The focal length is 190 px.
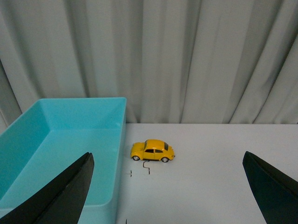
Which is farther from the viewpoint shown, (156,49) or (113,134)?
(113,134)

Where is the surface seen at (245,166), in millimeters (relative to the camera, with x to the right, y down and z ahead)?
(52, 28, 100)

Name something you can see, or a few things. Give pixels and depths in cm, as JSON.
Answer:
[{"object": "yellow beetle toy", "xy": [152, 151], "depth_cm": 43.7}, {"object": "large turquoise plastic bin", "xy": [84, 99], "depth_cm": 50.2}]

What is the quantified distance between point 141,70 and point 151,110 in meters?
0.127

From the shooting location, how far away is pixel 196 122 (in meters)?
0.595

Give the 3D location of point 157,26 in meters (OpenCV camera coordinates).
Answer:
(0.020, -0.202, 0.424)

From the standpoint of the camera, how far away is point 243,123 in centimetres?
59.8

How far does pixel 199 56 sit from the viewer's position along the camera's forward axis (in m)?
0.462

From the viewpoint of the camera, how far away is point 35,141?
47.2 centimetres

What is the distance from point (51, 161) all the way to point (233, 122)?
1.764 feet

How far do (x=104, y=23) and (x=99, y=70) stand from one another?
117mm

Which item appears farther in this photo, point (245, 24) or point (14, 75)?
point (14, 75)

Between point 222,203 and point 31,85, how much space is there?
55.5 cm

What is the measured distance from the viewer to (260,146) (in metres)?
0.506

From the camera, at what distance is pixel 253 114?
0.579m

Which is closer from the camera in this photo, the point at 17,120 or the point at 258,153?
the point at 17,120

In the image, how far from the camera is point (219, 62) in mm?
470

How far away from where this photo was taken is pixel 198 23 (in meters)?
0.423
